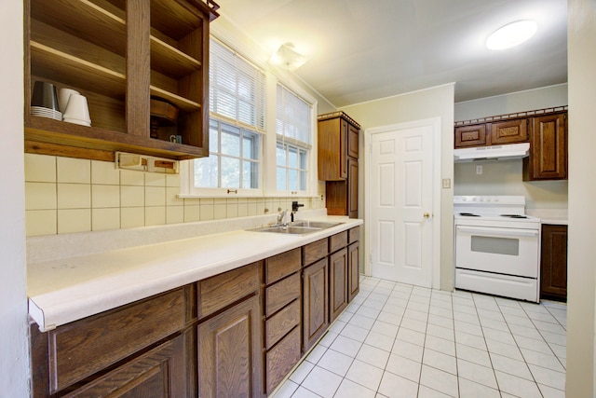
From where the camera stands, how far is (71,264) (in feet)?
3.07

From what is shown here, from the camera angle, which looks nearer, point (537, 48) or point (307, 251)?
point (307, 251)

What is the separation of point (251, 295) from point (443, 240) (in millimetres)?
2683

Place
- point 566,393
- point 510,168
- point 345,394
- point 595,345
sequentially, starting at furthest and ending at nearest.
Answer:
point 510,168 → point 345,394 → point 566,393 → point 595,345

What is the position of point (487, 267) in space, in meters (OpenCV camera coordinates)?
(2.22, 0.80, 2.72)

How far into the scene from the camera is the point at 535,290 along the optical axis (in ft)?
8.23

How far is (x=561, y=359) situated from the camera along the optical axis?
64.9 inches

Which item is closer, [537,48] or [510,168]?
[537,48]

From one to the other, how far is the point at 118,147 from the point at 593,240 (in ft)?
6.35

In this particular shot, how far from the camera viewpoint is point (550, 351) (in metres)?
1.73

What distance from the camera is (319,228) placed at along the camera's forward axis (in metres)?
2.12

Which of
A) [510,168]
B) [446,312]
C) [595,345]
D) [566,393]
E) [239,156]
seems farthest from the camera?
[510,168]

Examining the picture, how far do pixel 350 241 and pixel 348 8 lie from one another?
1963 mm

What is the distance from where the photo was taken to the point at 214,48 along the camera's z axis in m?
1.74

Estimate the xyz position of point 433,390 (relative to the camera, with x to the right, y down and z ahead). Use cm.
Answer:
(83, 116, 141)

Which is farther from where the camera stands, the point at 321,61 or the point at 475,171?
the point at 475,171

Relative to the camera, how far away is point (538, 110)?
277 cm

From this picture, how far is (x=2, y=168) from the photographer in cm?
58

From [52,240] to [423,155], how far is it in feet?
11.1

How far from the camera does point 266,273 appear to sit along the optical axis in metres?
1.25

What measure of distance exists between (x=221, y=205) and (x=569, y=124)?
1917mm

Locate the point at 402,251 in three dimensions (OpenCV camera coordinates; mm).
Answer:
(1417, 705, 3137)

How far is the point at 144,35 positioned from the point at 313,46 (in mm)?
1528
